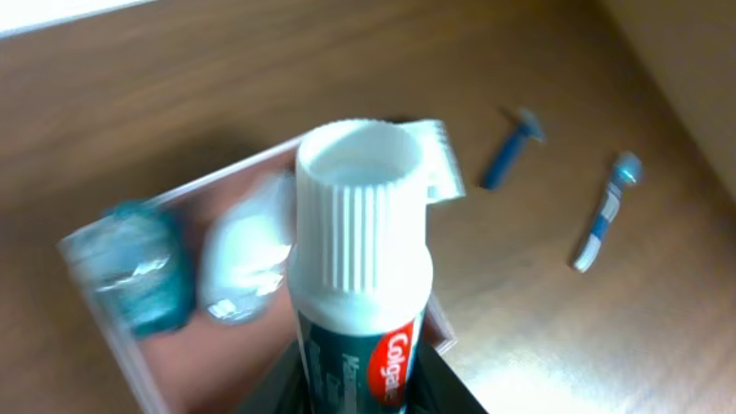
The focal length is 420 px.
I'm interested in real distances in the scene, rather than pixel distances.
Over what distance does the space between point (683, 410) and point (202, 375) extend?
20.79 inches

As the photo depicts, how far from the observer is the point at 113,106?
1.212 ft

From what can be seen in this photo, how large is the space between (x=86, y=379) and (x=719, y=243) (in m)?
0.753

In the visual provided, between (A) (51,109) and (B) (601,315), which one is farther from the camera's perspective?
(B) (601,315)

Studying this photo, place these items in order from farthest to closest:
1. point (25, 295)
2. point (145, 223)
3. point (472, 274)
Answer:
point (472, 274) > point (25, 295) > point (145, 223)

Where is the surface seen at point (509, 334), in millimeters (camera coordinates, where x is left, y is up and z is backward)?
(-148, -133, -437)

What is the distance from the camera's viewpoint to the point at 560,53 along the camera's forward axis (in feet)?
1.905

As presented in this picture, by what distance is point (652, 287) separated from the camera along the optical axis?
518 mm

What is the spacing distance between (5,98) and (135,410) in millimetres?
276

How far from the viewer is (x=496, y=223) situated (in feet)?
1.538

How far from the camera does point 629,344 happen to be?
1.586 ft

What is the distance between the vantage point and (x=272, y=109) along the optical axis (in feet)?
1.374

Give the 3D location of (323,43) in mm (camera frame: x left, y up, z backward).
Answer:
(49, 179, -459)

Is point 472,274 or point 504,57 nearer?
point 472,274

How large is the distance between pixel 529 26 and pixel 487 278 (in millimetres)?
360

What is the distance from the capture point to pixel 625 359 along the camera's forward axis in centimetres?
47.6

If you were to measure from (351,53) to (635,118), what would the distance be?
1.374ft

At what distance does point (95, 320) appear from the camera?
0.322m

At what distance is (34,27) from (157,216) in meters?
0.277

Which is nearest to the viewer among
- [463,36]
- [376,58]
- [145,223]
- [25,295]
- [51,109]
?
[145,223]

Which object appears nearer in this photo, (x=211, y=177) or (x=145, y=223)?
(x=145, y=223)

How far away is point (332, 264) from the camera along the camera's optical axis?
5.7 cm

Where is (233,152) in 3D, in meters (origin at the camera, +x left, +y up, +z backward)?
(0.126, 0.052, -0.394)
